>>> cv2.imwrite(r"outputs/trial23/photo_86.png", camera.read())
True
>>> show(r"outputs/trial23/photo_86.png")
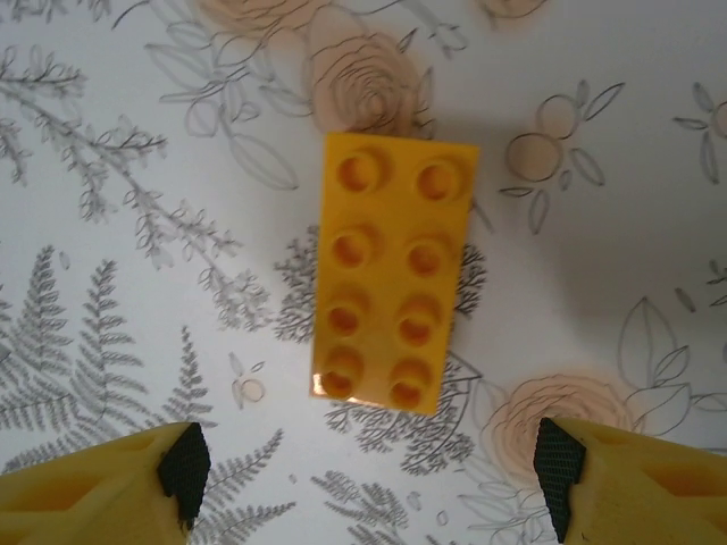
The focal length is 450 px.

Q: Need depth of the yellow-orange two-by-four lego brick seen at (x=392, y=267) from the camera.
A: 96 mm.
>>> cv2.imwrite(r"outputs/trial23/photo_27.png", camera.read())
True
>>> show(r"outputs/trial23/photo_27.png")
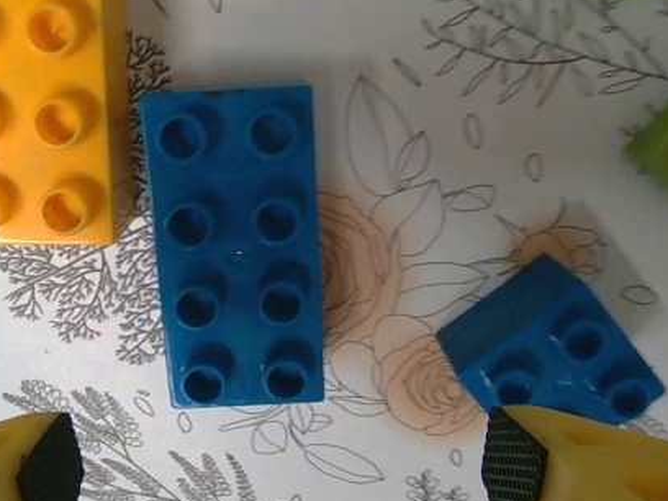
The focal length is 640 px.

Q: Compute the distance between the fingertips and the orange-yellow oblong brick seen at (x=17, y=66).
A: 77 mm.
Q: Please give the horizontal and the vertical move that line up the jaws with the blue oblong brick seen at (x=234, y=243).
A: Left 8 mm and up 13 mm.
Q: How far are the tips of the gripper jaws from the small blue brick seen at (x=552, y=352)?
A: 63 mm.
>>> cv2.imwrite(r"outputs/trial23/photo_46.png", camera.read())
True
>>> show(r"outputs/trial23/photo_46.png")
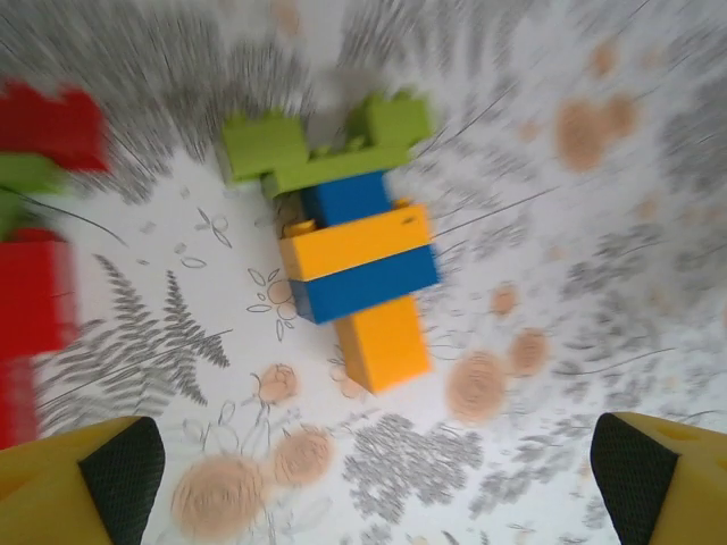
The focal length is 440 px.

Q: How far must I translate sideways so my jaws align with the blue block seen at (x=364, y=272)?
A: Left 4 mm.
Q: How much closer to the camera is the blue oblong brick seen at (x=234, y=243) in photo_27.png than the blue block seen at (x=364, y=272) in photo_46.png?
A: 72 mm.
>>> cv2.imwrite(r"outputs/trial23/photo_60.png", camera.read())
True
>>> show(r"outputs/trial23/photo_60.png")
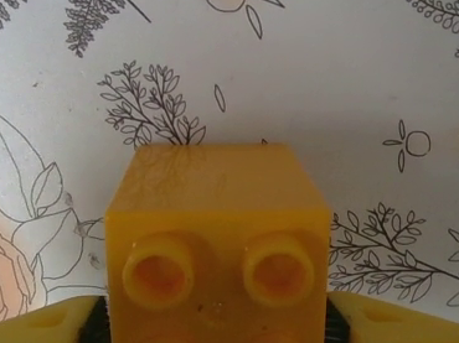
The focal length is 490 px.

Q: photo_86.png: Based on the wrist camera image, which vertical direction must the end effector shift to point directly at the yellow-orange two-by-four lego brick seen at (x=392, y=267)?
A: Up.
